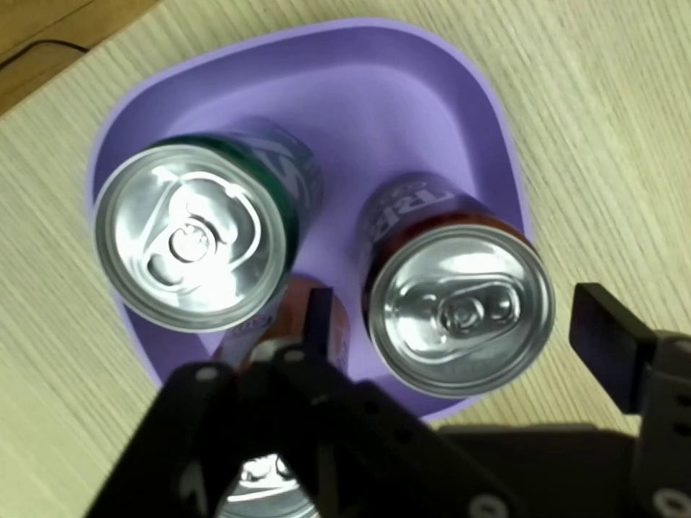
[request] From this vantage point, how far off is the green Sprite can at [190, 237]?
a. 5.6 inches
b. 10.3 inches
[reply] a
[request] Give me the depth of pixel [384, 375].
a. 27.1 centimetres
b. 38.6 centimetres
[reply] a
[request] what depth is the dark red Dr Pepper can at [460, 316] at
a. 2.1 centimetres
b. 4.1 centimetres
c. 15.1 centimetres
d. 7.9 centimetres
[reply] c
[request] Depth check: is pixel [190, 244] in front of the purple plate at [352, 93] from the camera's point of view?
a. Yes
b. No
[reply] a
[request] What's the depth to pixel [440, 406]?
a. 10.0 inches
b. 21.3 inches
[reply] a
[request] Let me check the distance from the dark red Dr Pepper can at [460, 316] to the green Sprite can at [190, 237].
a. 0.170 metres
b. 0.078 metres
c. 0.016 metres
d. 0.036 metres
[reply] b
